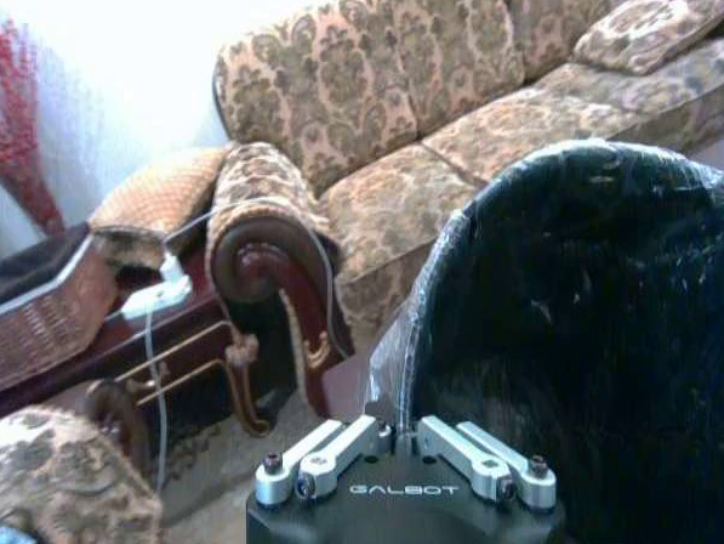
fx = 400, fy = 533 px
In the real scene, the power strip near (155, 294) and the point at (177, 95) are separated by 3 feet, point to point.
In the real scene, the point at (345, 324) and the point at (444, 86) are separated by 3 feet, point to point.
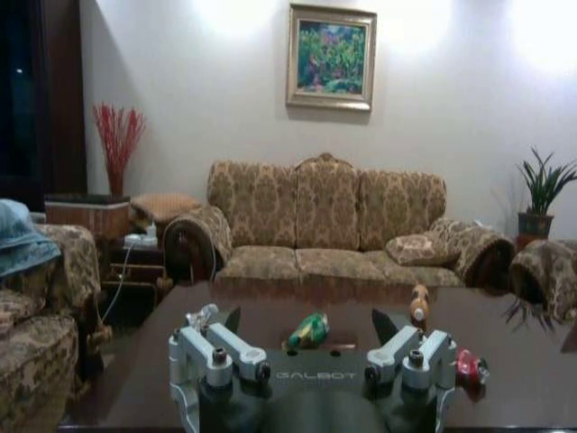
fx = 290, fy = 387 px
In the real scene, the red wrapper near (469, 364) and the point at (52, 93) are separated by 10 feet, point to point.
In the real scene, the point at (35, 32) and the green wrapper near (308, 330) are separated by 9 feet, point to point.
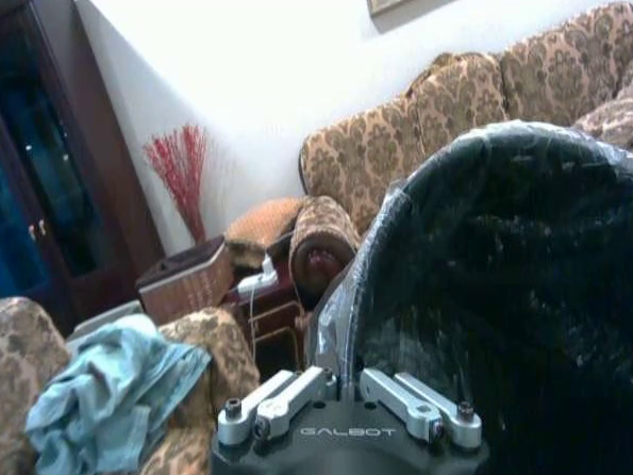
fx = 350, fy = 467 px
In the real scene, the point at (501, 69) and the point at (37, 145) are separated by 9 feet, point to point.
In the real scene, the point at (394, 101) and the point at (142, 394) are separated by 6 feet, point to point.
